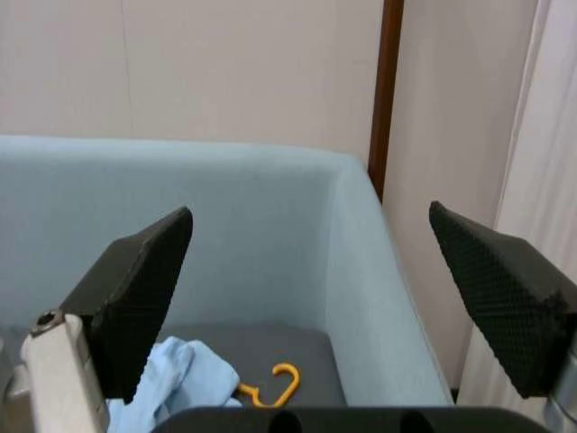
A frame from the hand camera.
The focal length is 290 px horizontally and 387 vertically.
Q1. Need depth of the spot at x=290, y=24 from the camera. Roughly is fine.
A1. It's about 78cm away.

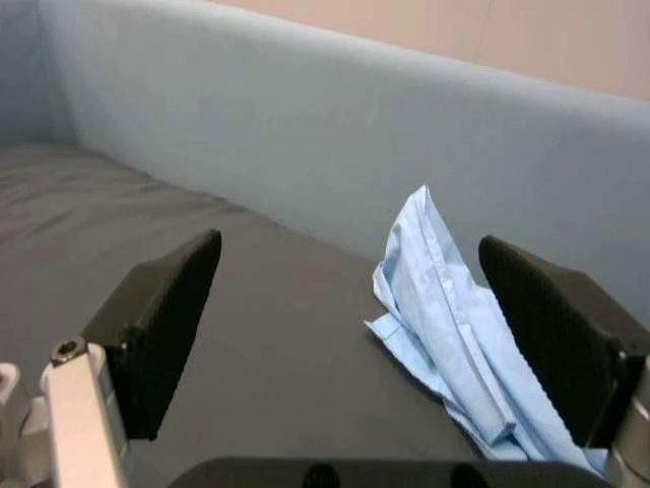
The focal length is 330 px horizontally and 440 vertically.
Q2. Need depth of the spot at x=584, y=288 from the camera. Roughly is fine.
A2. It's about 10cm away.

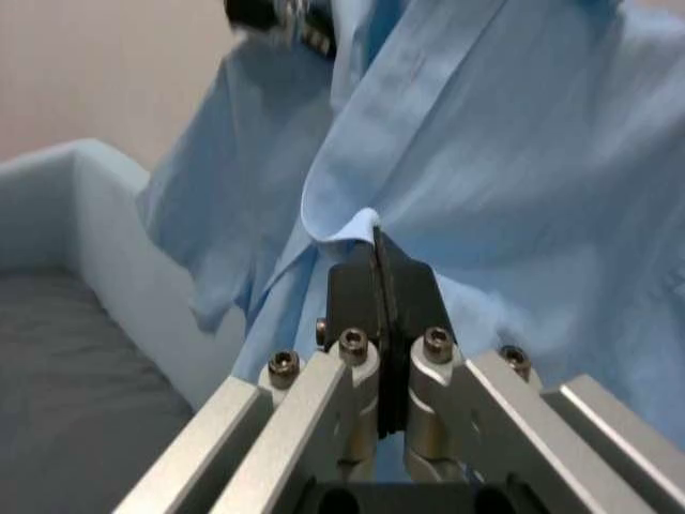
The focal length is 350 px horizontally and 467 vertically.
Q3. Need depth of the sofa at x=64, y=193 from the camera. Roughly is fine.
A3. It's about 119cm away.

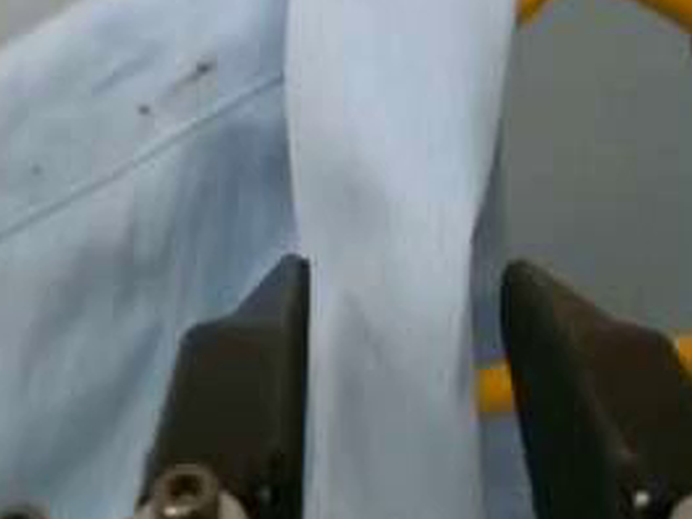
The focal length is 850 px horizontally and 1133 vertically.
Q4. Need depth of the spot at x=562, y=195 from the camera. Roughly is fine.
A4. It's about 67cm away.

